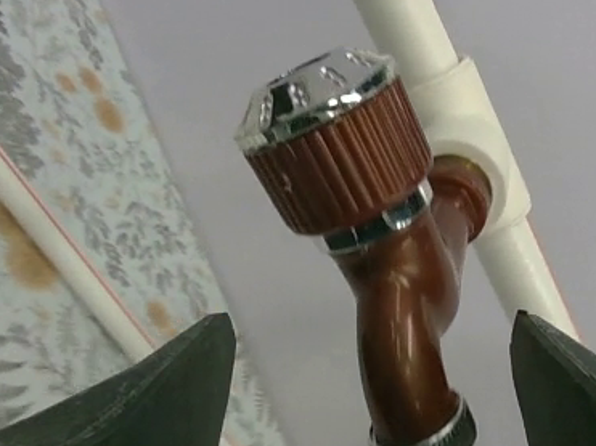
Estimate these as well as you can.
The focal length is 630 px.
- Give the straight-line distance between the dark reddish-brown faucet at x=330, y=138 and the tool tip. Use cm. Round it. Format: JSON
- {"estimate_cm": 5}
